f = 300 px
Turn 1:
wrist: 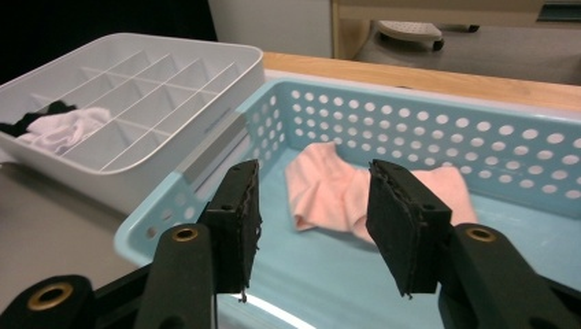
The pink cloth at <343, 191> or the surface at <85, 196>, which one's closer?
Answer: the pink cloth at <343, 191>
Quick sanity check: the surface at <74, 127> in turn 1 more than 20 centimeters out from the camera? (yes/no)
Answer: yes
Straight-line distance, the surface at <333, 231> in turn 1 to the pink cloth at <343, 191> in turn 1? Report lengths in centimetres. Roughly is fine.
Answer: 4 centimeters
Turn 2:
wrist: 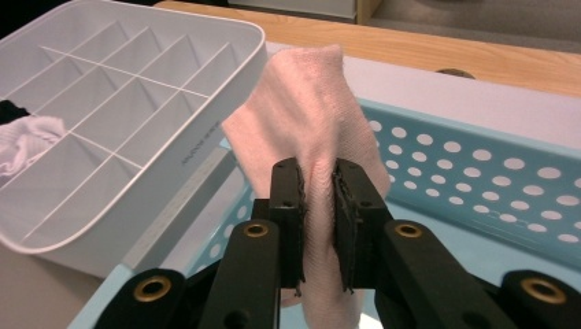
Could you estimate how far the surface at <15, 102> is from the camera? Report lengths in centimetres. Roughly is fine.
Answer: 31 centimeters
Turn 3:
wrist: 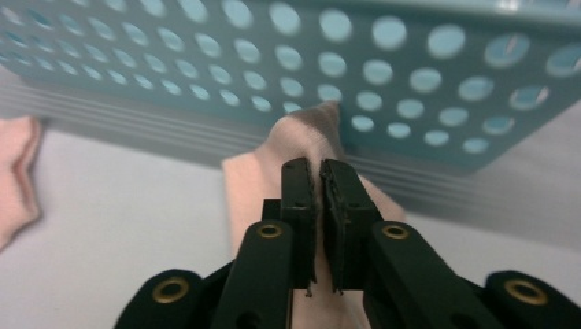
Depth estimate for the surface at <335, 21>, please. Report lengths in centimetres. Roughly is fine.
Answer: 8 centimeters
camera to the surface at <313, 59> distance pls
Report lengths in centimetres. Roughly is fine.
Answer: 10 centimeters
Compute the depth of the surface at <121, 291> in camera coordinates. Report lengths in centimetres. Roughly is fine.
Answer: 12 centimeters
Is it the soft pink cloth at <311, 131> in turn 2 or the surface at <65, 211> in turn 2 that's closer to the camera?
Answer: the soft pink cloth at <311, 131> in turn 2
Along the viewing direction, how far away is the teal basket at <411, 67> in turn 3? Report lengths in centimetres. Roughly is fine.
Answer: 9 centimeters
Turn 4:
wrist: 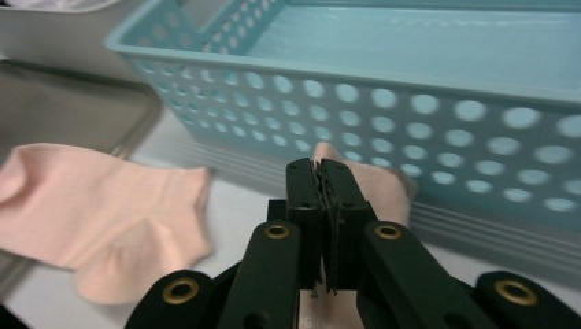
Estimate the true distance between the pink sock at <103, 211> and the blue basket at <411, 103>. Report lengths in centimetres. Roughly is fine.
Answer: 20 centimeters
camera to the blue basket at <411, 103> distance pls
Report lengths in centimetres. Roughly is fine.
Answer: 11 centimeters
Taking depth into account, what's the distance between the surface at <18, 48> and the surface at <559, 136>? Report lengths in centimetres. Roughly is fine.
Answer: 46 centimeters
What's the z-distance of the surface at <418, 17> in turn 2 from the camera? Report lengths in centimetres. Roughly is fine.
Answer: 143 centimeters
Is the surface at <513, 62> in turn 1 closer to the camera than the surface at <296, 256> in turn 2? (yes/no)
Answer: no
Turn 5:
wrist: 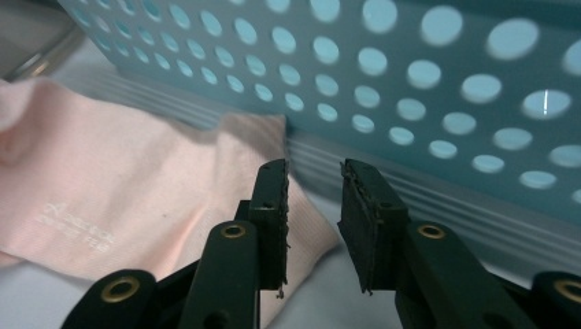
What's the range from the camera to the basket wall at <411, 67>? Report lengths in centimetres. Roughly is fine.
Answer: 8 centimeters
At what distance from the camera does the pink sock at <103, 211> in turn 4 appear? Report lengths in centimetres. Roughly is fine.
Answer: 20 centimeters
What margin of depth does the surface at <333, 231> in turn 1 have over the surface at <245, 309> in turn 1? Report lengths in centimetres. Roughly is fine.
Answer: 12 centimeters
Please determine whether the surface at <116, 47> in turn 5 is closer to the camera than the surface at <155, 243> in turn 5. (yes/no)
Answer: no
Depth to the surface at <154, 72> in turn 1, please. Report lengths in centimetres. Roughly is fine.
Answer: 43 centimeters
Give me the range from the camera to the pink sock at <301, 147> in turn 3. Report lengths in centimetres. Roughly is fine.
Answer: 10 centimeters
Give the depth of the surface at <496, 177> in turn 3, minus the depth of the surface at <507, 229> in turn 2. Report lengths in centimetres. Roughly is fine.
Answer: -6 centimeters
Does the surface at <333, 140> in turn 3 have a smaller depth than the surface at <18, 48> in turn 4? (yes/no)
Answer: yes
